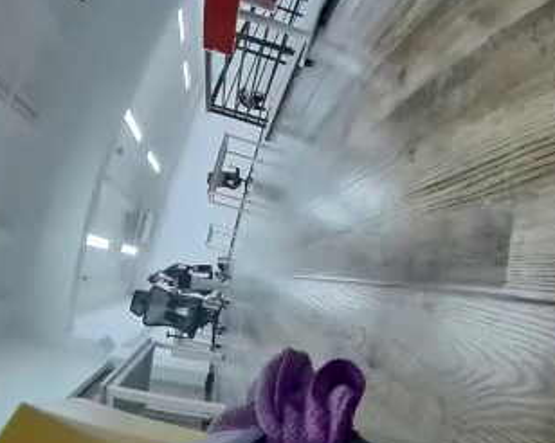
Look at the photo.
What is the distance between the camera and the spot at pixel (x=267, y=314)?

95.7 cm

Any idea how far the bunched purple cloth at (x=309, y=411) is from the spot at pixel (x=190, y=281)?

406.2 cm

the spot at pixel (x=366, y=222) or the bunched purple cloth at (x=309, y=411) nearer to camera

the bunched purple cloth at (x=309, y=411)

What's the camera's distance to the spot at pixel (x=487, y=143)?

23.3 cm

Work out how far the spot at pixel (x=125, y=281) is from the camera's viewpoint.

447.7 cm

